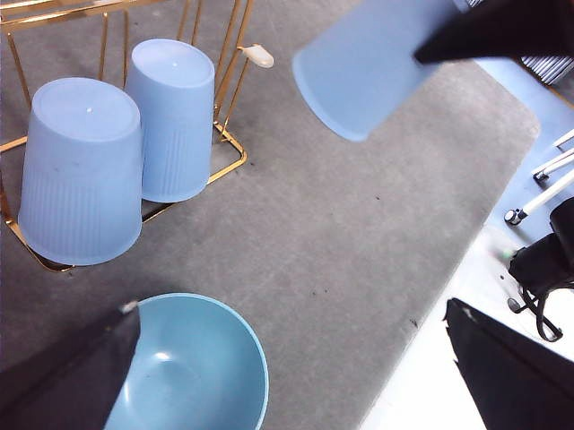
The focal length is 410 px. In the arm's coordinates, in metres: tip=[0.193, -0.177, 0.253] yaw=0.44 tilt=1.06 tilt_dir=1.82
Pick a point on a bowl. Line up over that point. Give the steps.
Bowl: pixel (193, 367)
Where the gripper would land: below the image
Gap right in the image ≈ -0.008 m
Gap up in the image ≈ 0.051 m
Image right, in the arm's axes = (cos(yaw), sin(yaw)) = (cos(0.44), sin(0.44)) = (0.905, 0.426)
Image up, in the arm's axes = (-sin(yaw), cos(yaw)) = (-0.426, 0.905)
Move = gap right · image right + gap up · image up = -0.008 · (0.905, 0.426) + 0.051 · (-0.426, 0.905) = (-0.029, 0.043) m
Goal = tip + move = (0.193, -0.177) + (-0.029, 0.043) = (0.164, -0.134) m
Distance to move = √((-0.029)² + 0.043²) = 0.052 m
Lined up to begin with (within 0.02 m)? 0.052 ≥ 0.02, so no
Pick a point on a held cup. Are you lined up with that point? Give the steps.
Held cup: pixel (368, 67)
Where the gripper would land: below the image
Gap right in the image ≈ 0.017 m
Gap up in the image ≈ 0.086 m
Image right, in the arm's axes = (cos(yaw), sin(yaw)) = (cos(0.44), sin(0.44)) = (0.905, 0.426)
Image up, in the arm's axes = (-sin(yaw), cos(yaw)) = (-0.426, 0.905)
Move = gap right · image right + gap up · image up = 0.017 · (0.905, 0.426) + 0.086 · (-0.426, 0.905) = (-0.021, 0.085) m
Goal = tip + move = (0.193, -0.177) + (-0.021, 0.085) = (0.172, -0.092) m
Distance to move = √((-0.021)² + 0.085²) = 0.088 m
Lined up (within 0.02 m)? 0.088 ≥ 0.02, so no
